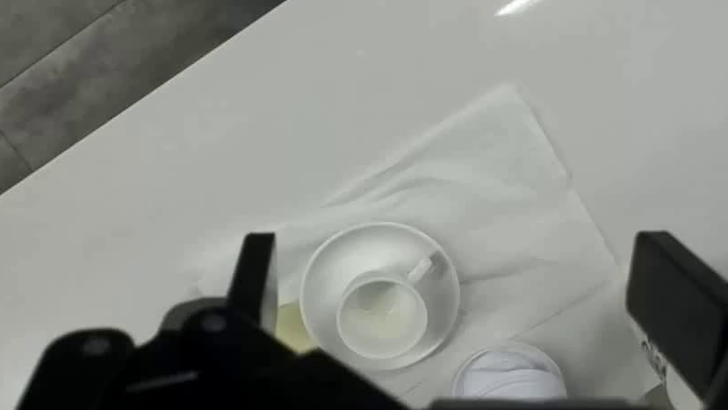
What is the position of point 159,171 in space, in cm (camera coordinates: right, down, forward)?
(-15.2, -2.5, 48.3)

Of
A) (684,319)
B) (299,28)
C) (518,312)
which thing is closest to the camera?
(684,319)

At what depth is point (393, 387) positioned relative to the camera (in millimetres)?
531

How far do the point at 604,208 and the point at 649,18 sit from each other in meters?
0.14

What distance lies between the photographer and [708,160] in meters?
0.49

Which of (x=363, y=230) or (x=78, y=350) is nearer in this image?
(x=78, y=350)

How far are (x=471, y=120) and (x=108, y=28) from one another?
1170mm

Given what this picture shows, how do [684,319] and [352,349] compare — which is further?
[352,349]

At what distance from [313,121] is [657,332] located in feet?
1.15

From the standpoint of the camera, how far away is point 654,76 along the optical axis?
476 millimetres

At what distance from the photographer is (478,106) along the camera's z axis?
477 mm

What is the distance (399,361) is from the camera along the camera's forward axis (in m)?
0.50

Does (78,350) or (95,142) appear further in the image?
(95,142)

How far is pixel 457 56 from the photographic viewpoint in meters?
0.47

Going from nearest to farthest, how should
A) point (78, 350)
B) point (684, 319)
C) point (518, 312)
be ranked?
point (78, 350) < point (684, 319) < point (518, 312)

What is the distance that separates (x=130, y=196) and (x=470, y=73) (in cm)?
26.6

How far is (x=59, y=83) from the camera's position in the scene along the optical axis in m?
1.44

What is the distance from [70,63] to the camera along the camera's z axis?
4.673 ft

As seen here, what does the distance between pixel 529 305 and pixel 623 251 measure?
0.264 feet

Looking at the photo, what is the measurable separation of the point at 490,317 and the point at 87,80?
1219 mm

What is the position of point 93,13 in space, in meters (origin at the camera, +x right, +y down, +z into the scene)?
(-0.589, -0.416, 1.399)

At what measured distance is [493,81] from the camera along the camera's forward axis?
0.47 m

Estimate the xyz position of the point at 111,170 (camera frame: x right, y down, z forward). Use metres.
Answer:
(-0.188, -0.025, 0.482)
